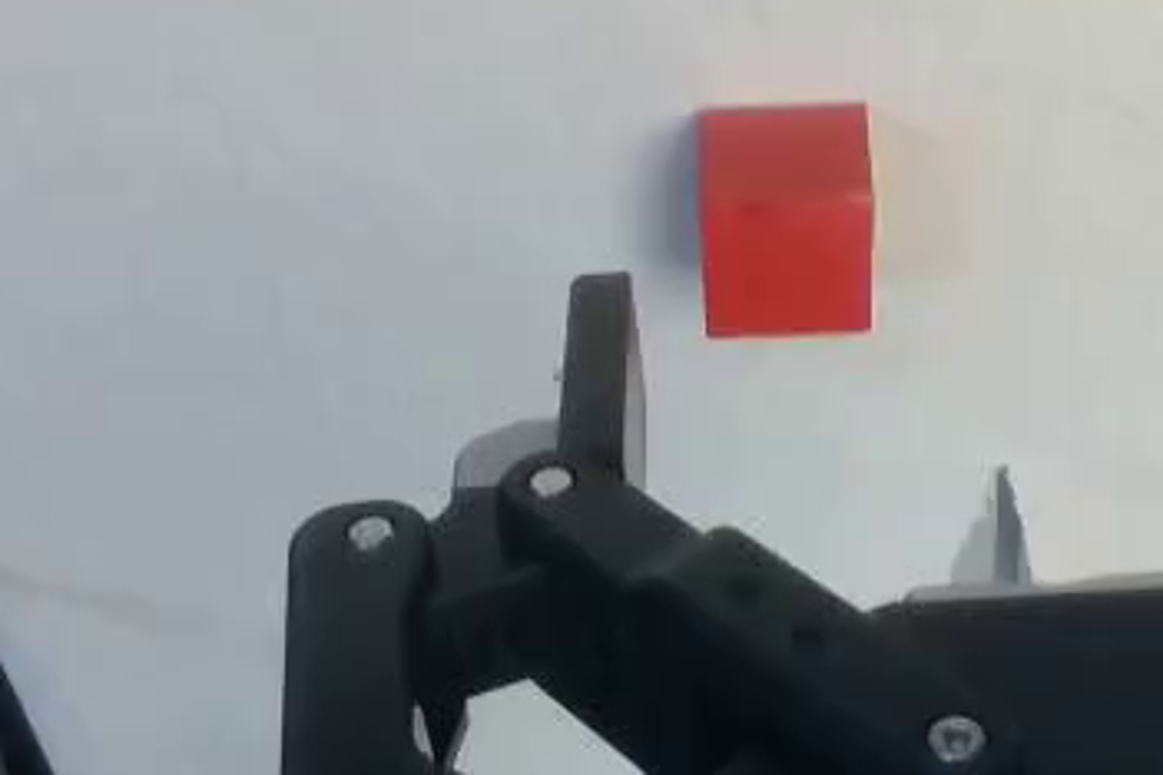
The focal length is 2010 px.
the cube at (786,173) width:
4.9 cm.
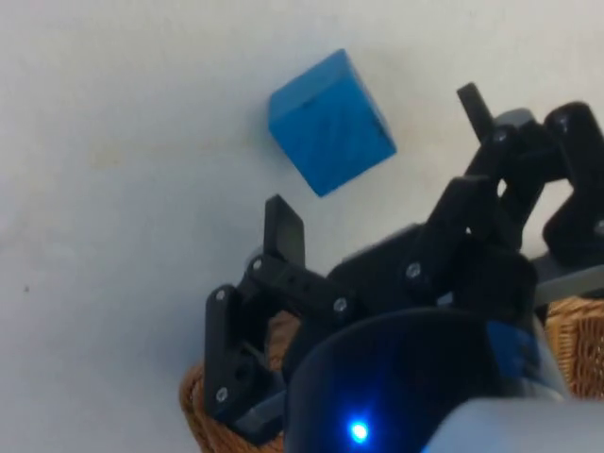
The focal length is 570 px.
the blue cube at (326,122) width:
4.9 cm.
